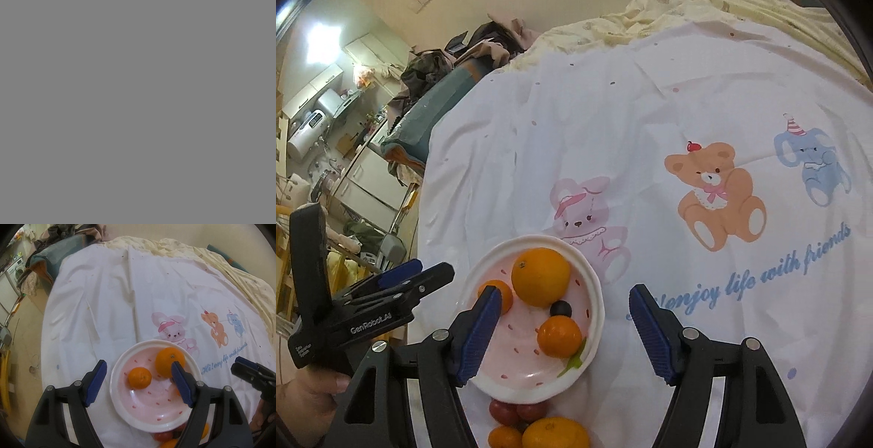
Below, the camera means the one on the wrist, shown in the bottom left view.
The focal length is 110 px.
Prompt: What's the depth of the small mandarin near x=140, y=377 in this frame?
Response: 0.182 meters.

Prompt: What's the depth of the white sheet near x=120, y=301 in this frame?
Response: 0.289 meters.

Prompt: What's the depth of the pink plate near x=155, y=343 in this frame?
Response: 0.234 meters.

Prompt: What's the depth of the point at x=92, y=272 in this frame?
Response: 0.341 meters.

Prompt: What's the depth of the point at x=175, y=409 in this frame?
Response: 0.176 meters.

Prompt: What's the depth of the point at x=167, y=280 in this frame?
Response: 0.372 meters.

